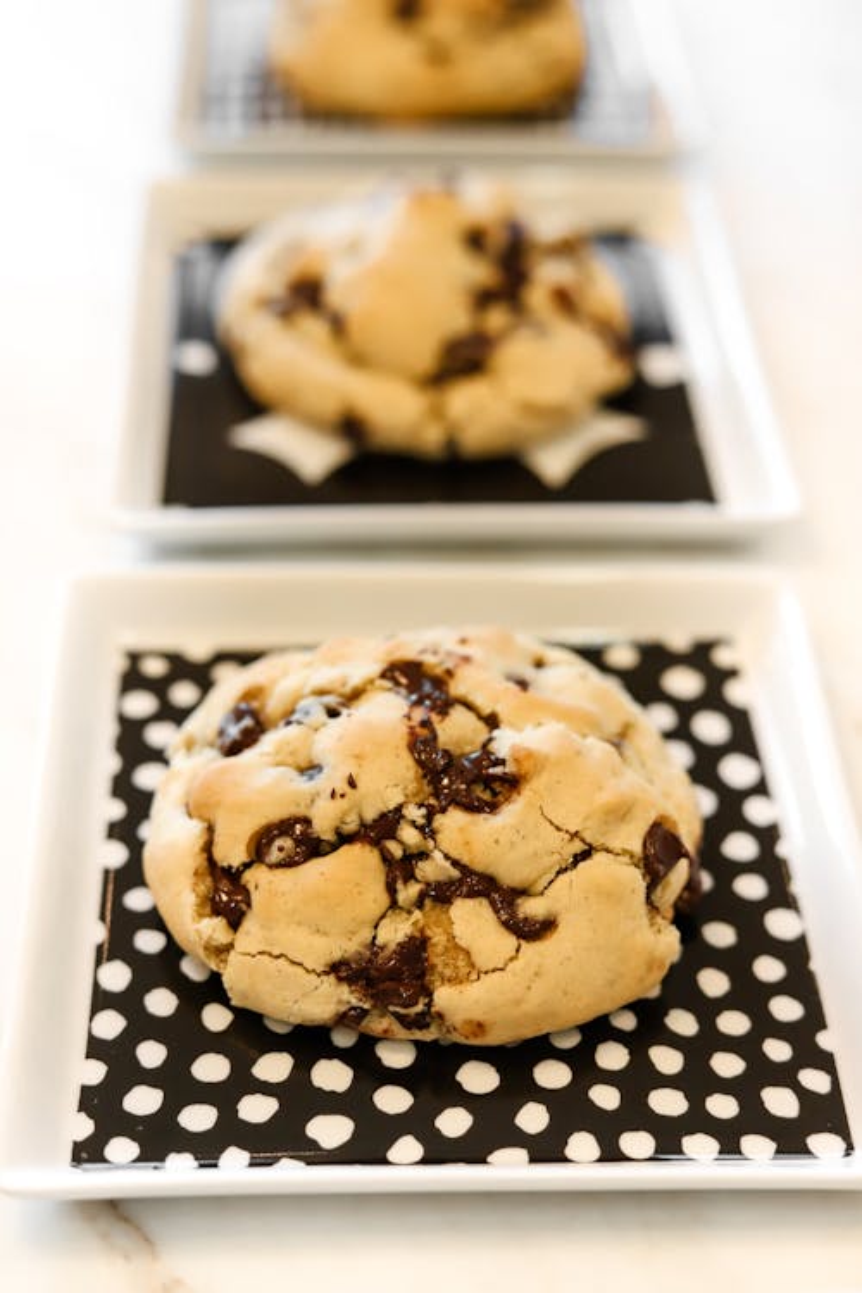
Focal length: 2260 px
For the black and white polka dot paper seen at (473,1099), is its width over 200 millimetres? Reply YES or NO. NO.
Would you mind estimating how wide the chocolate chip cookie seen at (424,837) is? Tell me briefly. It's about 82 millimetres across.
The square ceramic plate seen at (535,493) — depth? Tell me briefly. It's 433 millimetres away.
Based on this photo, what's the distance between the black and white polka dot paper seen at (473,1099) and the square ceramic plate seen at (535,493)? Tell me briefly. 139 millimetres or so.
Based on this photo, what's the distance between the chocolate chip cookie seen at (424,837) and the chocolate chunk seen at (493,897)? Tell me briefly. The distance is about 14 millimetres.
